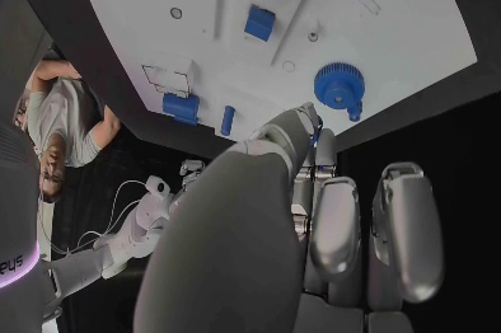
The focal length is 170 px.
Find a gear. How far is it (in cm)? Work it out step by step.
Location: (336, 87)
Edges: (331, 108), (354, 68)
Span in pixels = sqrt((354 - 331)**2 + (108 - 68)**2) = 46 px
Actual span ~ 4.8 cm
Distance from the camera = focal length * actual span / span in pixels = 170 * 4.8 / 46 = 17.7 cm
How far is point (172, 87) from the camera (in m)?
0.216
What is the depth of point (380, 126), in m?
0.237
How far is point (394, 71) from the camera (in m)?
0.138
